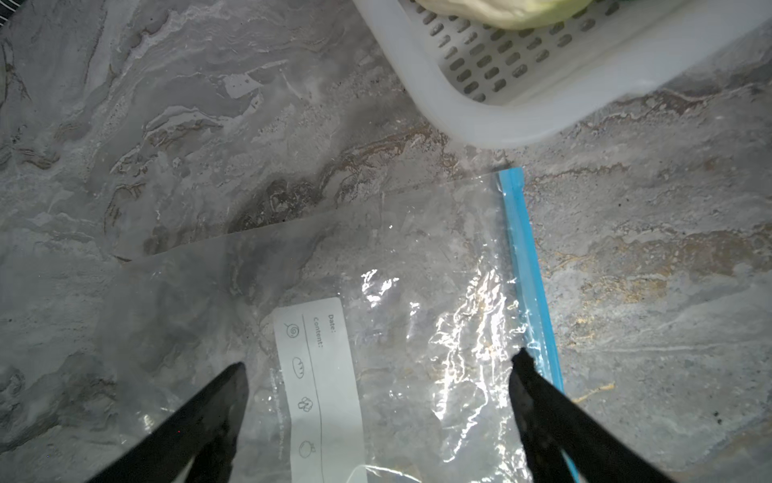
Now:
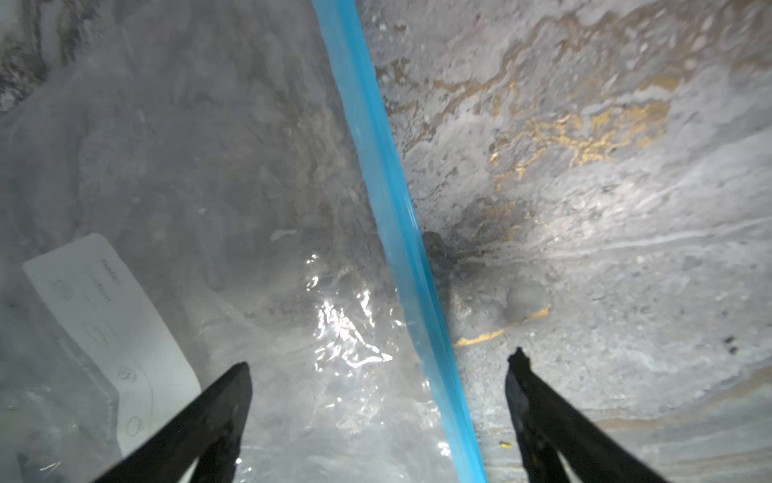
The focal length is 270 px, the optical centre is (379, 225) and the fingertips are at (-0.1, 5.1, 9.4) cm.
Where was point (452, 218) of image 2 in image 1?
[558, 321]
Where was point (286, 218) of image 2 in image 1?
[453, 305]
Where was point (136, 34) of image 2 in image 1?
[390, 196]
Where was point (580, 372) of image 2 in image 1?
[634, 431]
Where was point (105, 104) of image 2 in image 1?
[353, 223]
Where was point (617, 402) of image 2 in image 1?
[660, 457]
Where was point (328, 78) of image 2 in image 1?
[499, 238]
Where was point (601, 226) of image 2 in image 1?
[640, 336]
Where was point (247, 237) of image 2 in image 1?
[422, 313]
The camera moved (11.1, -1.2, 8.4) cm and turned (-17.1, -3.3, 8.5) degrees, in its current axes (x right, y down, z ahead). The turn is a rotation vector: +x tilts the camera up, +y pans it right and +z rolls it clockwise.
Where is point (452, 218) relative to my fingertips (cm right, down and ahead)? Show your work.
Match in image 1: (558, 321)
Lens distortion: small
Corrected for the turn = (558, 321) rotated by (17.1, 3.3, -8.5) degrees = (579, 211)
Parallax in x = 579 - 452 = 127 px
Pixels from centre = 579 - 379 = 200 px
Depth = (focal length * move right - pixels from centre * move ahead) / parallax = (270 * 11.1 - 200 * 8.4) / 127 = (2997 - 1680) / 127 = 1317 / 127 = 10.4 cm
Right of the camera = (x - centre x) * depth / focal length = (452 - 379) * 10.4 / 270 = 2.8 cm
Down from the camera = (y - centre y) * depth / focal length = (218 - 225) * 10.4 / 270 = -0.3 cm
From the fingertips = (right, down, depth) - fingertips = (2.8, -0.3, 10.4) - (-0.1, 5.1, 9.4) = (2.9, -5.4, 1.0) cm
Would the fingertips close on that exact spot? no
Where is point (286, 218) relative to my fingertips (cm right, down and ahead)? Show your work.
Match in image 1: (453, 305)
Lens distortion: small
Corrected for the turn = (453, 305) rotated by (17.1, 3.3, -8.5) degrees = (472, 211)
Parallax in x = 472 - 286 = 186 px
Pixels from centre = 472 - 379 = 93 px
Depth = (focal length * move right - pixels from centre * move ahead) / parallax = (270 * 11.1 - 93 * 8.4) / 186 = (2997 - 781.2) / 186 = 2215.8 / 186 = 11.9 cm
Right of the camera = (x - centre x) * depth / focal length = (286 - 379) * 11.9 / 270 = -4.1 cm
Down from the camera = (y - centre y) * depth / focal length = (218 - 225) * 11.9 / 270 = -0.3 cm
From the fingertips = (right, down, depth) - fingertips = (-4.1, -0.3, 11.9) - (-0.1, 5.1, 9.4) = (-4.0, -5.4, 2.5) cm
Would the fingertips close on that exact spot? no
